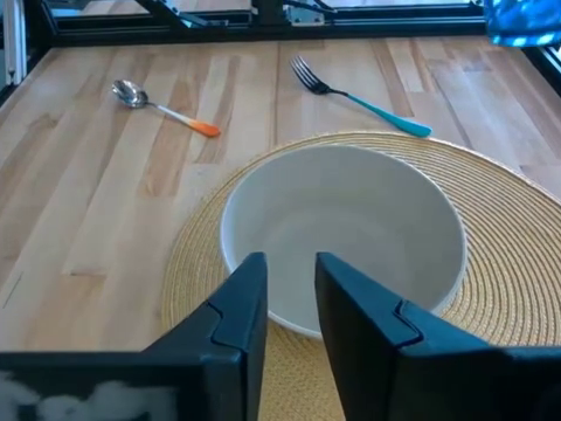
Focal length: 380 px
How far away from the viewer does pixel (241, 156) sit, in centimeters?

41.7cm

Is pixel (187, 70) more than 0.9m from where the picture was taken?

nope

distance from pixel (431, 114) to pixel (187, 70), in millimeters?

335mm

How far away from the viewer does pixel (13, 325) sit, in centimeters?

28.9cm

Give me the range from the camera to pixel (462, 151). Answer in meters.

0.413m

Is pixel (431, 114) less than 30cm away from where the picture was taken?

nope

